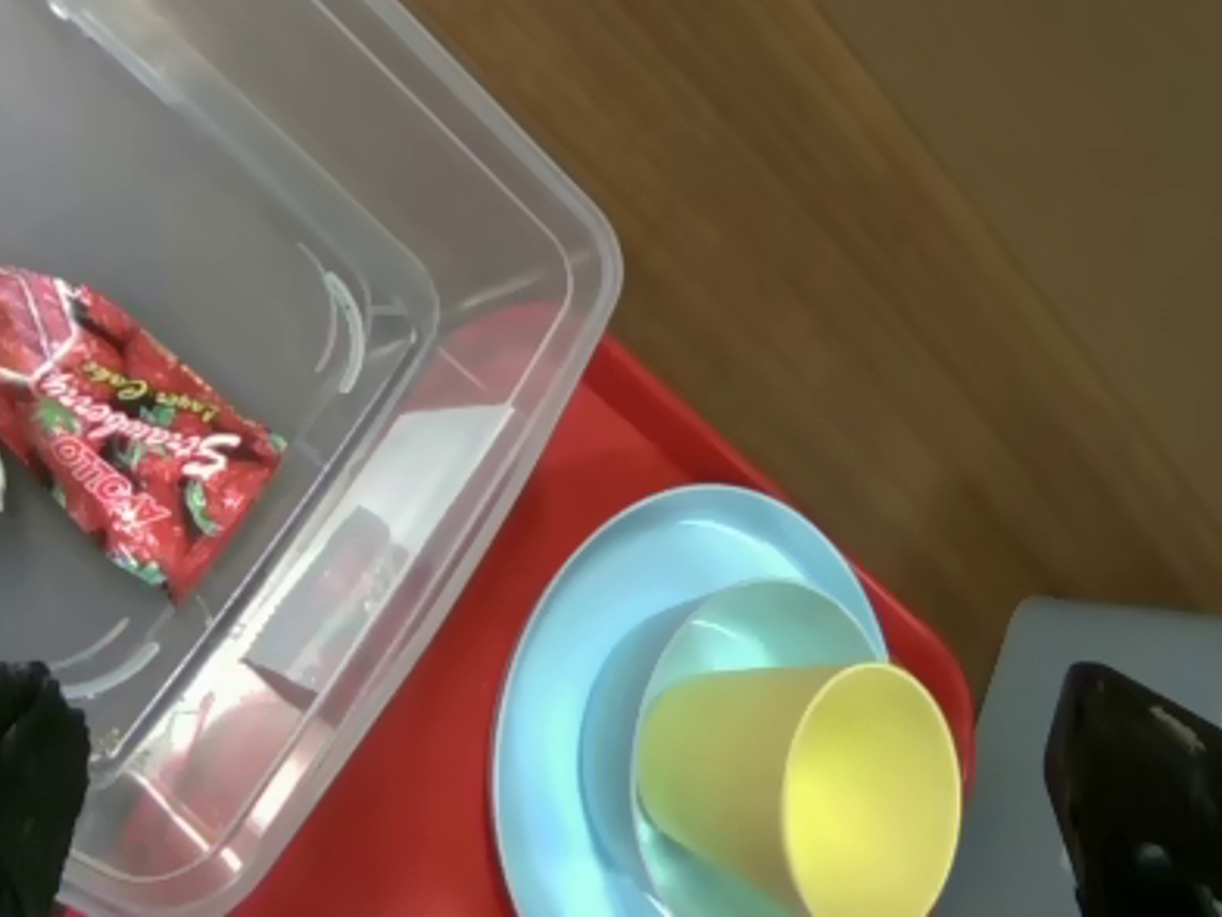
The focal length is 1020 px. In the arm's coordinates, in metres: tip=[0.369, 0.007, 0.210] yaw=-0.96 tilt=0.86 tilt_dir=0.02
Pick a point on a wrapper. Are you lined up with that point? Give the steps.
Wrapper: pixel (38, 388)
Where the gripper would land if it went straight down: (124, 634)
Offset right in the picture ≈ -0.030 m
Offset up in the picture ≈ 0.062 m
Picture right, in the arm's axes = (cos(yaw), sin(yaw)) = (cos(-0.96), sin(-0.96)) = (0.574, -0.819)
Picture up, in the arm's axes = (-sin(yaw), cos(yaw)) = (0.819, 0.574)
Move = offset right · picture right + offset up · picture up = -0.030 · (0.574, -0.819) + 0.062 · (0.819, 0.574) = (0.034, 0.060) m
Goal = tip + move = (0.369, 0.007) + (0.034, 0.060) = (0.403, 0.067) m
Distance to move = √(0.034² + 0.060²) = 0.069 m
Lined up (within 0.02 m)? 0.069 ≥ 0.02, so no
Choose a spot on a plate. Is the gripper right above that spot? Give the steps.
Plate: pixel (572, 653)
Where the gripper would land if it went straight down: (124, 634)
Offset right in the picture ≈ 0.144 m
Offset up in the picture ≈ -0.008 m
Picture right, in the arm's axes = (cos(yaw), sin(yaw)) = (cos(-0.96), sin(-0.96)) = (0.574, -0.819)
Picture up, in the arm's axes = (-sin(yaw), cos(yaw)) = (0.819, 0.574)
Move = offset right · picture right + offset up · picture up = 0.144 · (0.574, -0.819) + (-0.008) · (0.819, 0.574) = (0.076, -0.123) m
Goal = tip + move = (0.369, 0.007) + (0.076, -0.123) = (0.445, -0.116) m
Distance to move = √(0.076² + (-0.123)²) = 0.145 m
Lined up (within 0.02 m)? 0.145 ≥ 0.02, so no
